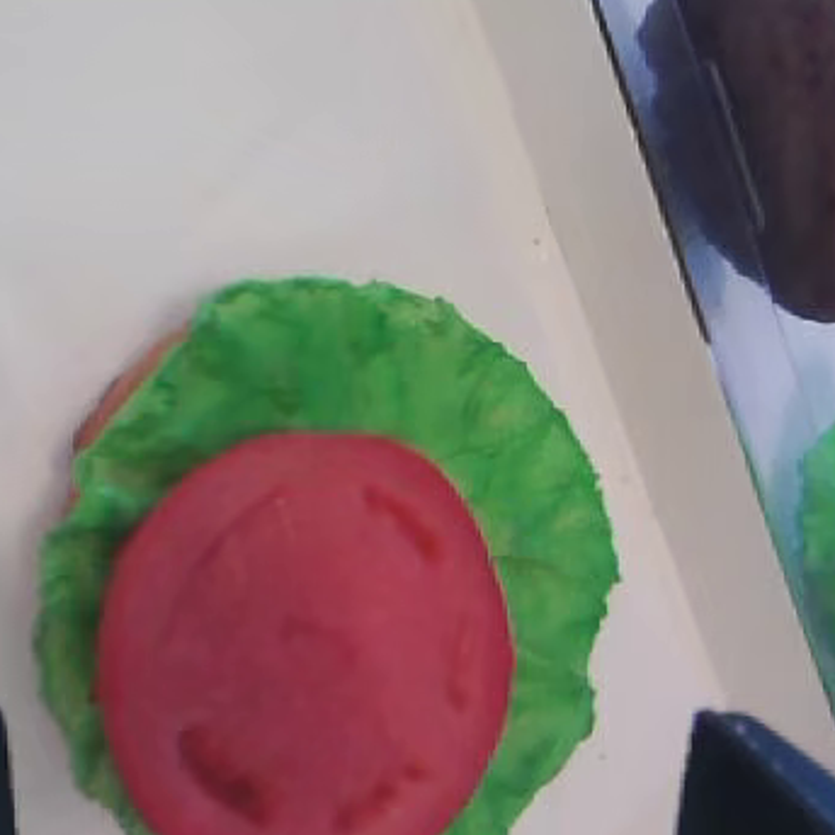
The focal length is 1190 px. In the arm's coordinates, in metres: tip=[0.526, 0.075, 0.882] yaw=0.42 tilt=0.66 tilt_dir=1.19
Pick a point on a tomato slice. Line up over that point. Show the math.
Tomato slice: pixel (307, 656)
Where the gripper would land: (145, 700)
Offset right in the picture ≈ 0.022 m
Offset up in the picture ≈ 0.005 m
Picture right, in the arm's axes = (cos(yaw), sin(yaw)) = (cos(0.42), sin(0.42)) = (0.913, 0.408)
Picture up, in the arm's axes = (-sin(yaw), cos(yaw)) = (-0.408, 0.913)
Move = offset right · picture right + offset up · picture up = 0.022 · (0.913, 0.408) + 0.005 · (-0.408, 0.913) = (0.018, 0.014) m
New position = tip + move = (0.526, 0.075) + (0.018, 0.014) = (0.544, 0.089) m
Length of the move = √(0.018² + 0.014²) = 0.023 m
Already lined up (within 0.02 m)? 0.023 ≥ 0.02, so no
